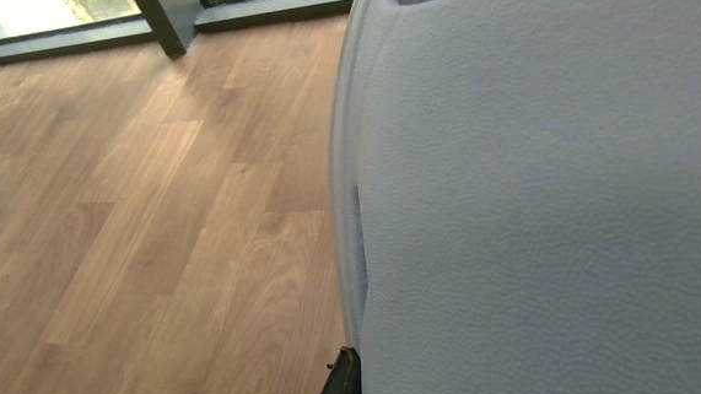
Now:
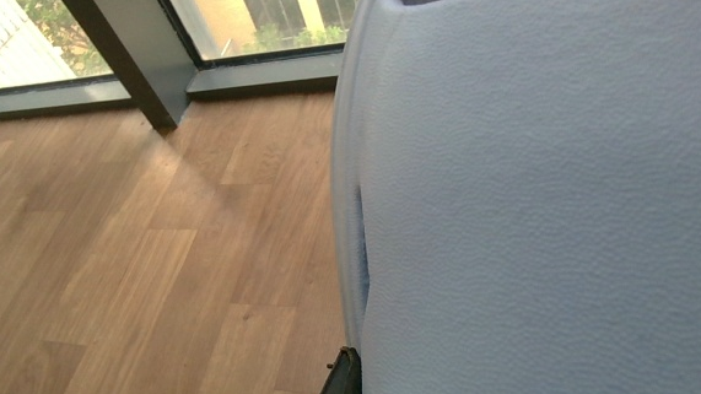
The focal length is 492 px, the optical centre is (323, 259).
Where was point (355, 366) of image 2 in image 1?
on the gripper
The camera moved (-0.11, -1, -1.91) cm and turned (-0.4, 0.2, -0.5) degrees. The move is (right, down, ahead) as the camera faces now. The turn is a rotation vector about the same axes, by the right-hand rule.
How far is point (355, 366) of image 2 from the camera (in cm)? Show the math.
In image 1: it moves with the camera, so can't triangulate
Estimated depth ≈ 8.2 cm
